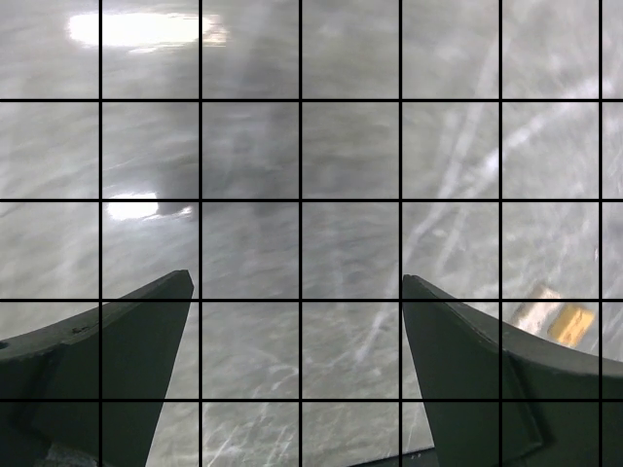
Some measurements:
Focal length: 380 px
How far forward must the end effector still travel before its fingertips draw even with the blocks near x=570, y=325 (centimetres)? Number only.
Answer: 6.1
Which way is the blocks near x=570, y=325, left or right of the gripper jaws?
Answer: right
